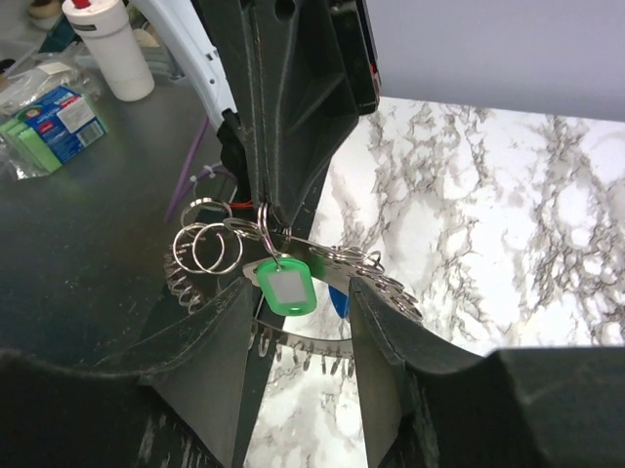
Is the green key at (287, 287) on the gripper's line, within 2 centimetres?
yes
